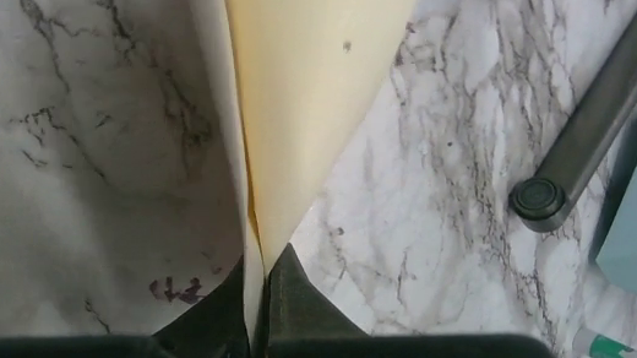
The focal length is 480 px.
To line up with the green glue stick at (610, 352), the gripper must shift right.
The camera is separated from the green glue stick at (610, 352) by 0.346 metres.
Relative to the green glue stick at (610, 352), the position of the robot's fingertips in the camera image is higher.
